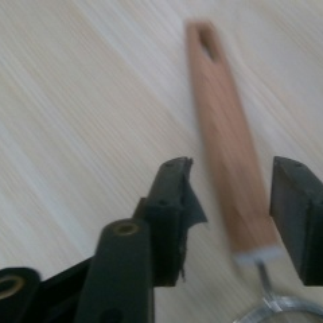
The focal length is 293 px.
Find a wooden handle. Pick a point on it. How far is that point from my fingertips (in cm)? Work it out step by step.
Where the fingertips would meet: pixel (226, 184), depth ≈ 11.2 cm
Wooden handle: pixel (225, 155), depth ≈ 14.5 cm
Ahead = object depth - fingertip depth = 14.5 - 11.2 = 3.3 cm
Right of the fingertips ≈ 0.2 cm
Down from the fingertips ≈ -1.2 cm
Straight-line distance = sqrt(ahead^2 + right^2 + down^2) = sqrt(3.3^2 + 0.2^2 + (-1.2)^2) = 3.5 cm
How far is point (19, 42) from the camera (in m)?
0.156
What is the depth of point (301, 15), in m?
0.157
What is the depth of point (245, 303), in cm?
14.1
